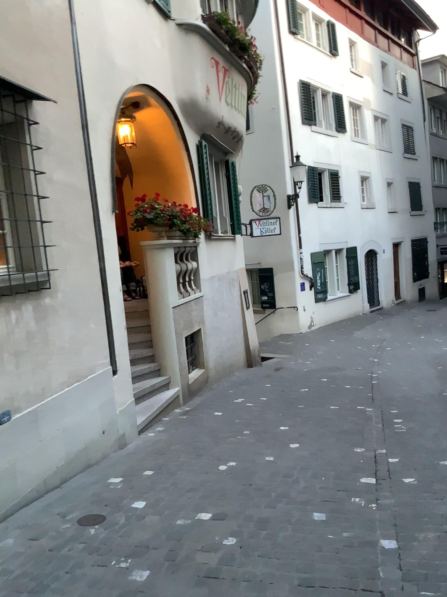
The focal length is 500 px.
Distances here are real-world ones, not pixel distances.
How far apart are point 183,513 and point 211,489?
16.7 inches

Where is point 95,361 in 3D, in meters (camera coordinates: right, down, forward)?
(-1.18, 0.65, 4.62)

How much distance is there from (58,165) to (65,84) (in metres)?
0.74

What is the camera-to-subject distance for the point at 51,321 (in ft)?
12.8

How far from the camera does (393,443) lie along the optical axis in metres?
4.66

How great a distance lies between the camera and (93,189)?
15.7 ft

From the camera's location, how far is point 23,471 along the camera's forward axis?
11.3ft

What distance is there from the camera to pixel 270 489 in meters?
3.63

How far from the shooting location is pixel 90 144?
15.6 feet

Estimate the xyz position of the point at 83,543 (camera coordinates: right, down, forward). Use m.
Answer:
(-0.81, 1.47, 2.91)

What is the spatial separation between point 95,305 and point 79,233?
0.71 meters

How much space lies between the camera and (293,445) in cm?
471

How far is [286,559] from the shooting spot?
2.67 meters

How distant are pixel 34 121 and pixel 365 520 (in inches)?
147

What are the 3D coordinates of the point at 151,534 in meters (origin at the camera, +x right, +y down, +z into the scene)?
(-0.43, 1.46, 2.99)

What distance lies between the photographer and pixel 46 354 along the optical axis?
3.84 m

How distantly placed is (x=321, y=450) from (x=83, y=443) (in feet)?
6.99

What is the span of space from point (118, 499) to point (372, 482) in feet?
6.15
